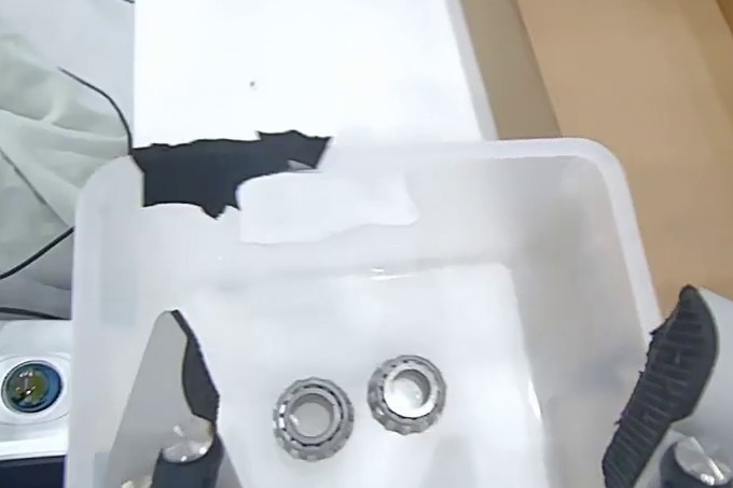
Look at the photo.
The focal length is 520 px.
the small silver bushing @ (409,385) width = 3.6 centimeters
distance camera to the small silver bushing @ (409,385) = 25.3 centimeters
